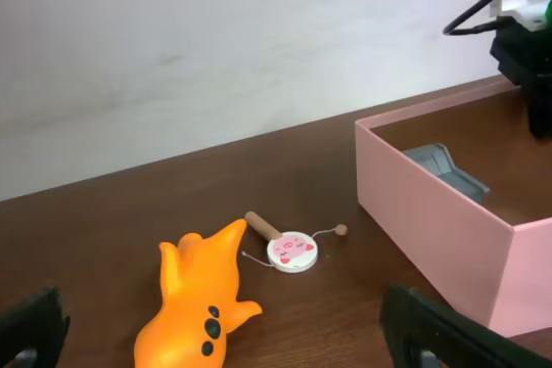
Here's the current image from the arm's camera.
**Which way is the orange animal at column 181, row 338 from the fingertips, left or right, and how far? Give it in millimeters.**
Should be 29 millimeters to the left.

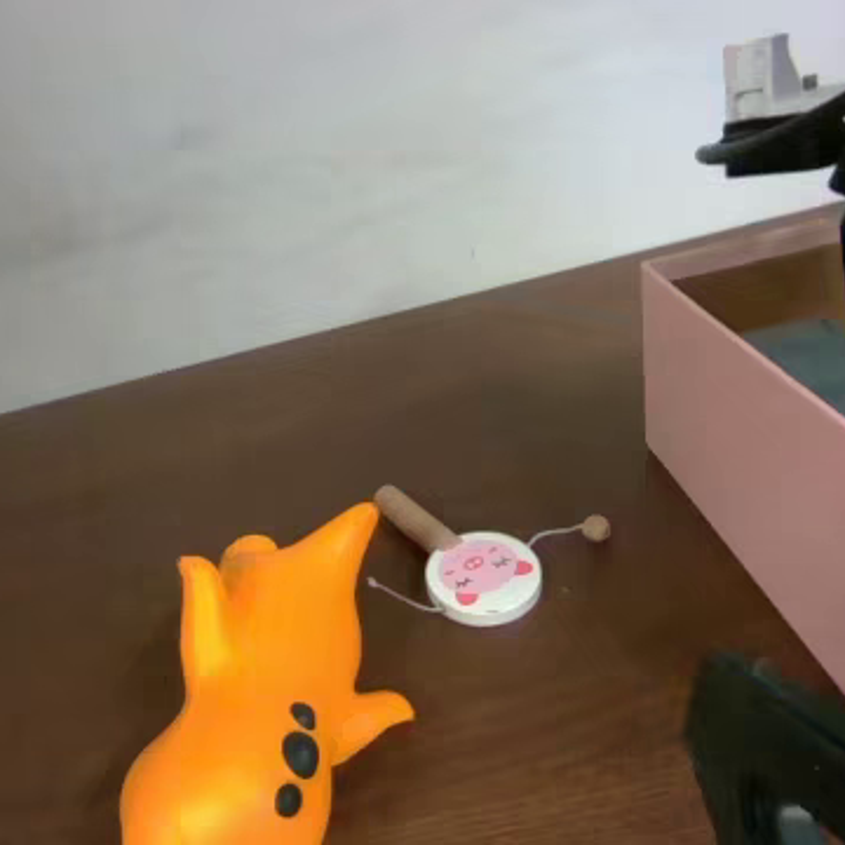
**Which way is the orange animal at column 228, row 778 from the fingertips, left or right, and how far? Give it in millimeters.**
Should be 29 millimeters to the left.

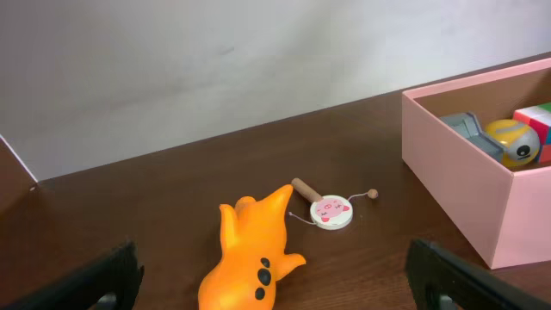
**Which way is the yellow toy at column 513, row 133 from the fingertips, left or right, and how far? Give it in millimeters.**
Should be 266 millimeters to the right.

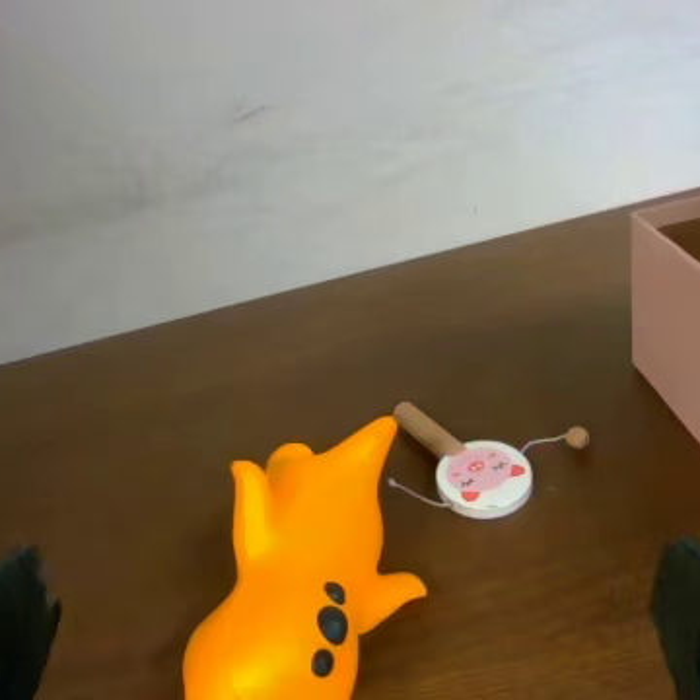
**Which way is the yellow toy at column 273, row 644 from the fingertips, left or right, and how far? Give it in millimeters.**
Should be 29 millimeters to the left.

